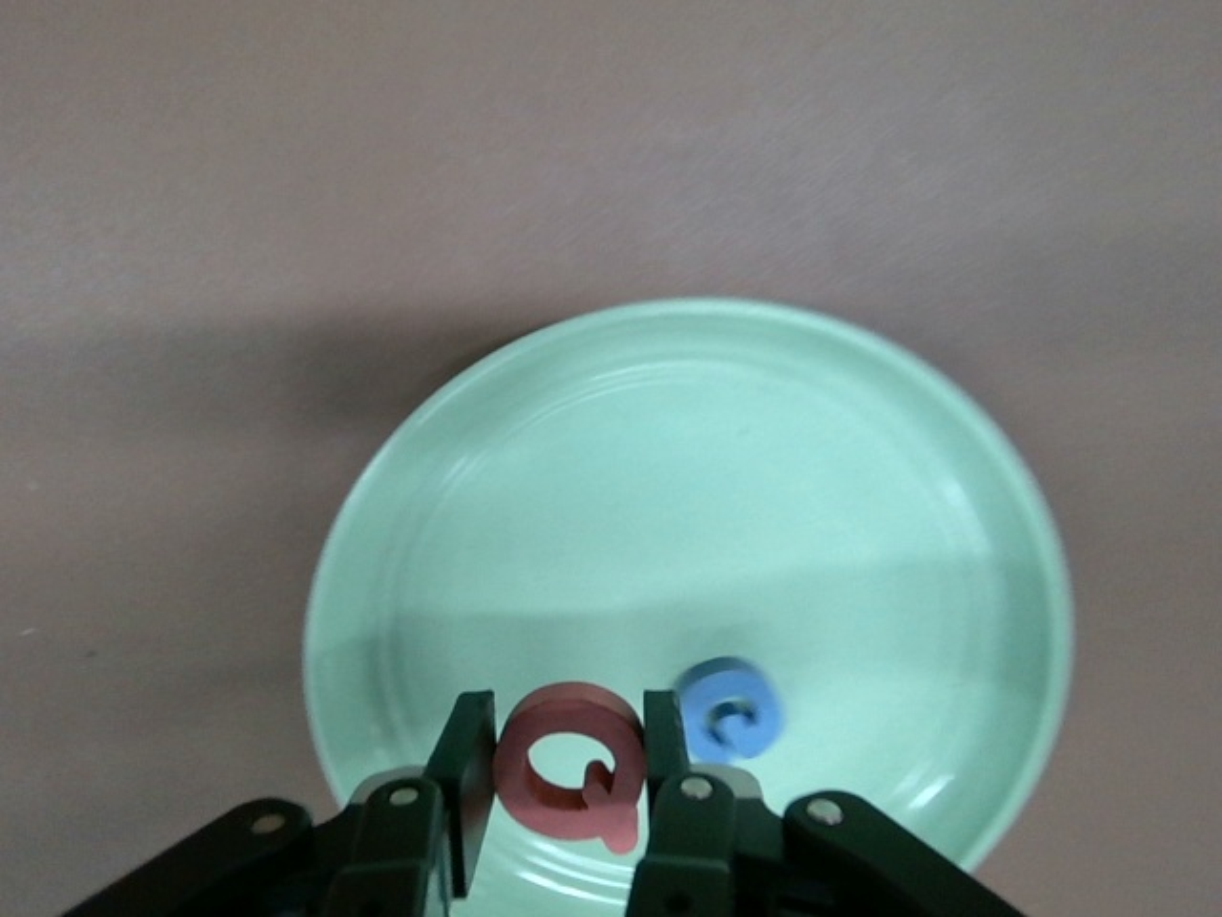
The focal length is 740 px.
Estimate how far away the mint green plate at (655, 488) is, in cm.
18.7
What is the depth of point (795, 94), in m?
0.184
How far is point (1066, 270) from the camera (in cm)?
19.4
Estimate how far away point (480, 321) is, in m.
0.196
